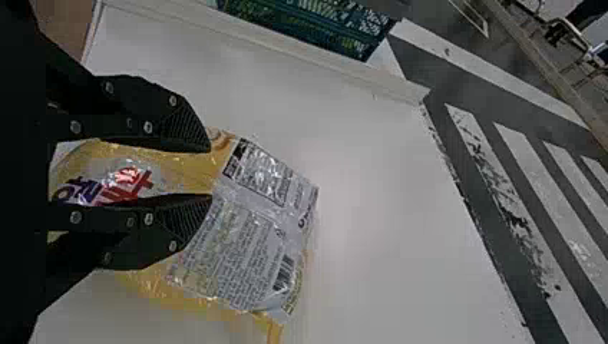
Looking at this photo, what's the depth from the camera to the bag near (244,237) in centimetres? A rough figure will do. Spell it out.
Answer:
Twenty-six centimetres
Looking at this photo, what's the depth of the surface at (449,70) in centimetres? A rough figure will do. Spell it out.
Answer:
Three hundred twenty-eight centimetres
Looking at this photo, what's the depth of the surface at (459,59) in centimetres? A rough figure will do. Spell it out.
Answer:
Three hundred sixty-nine centimetres
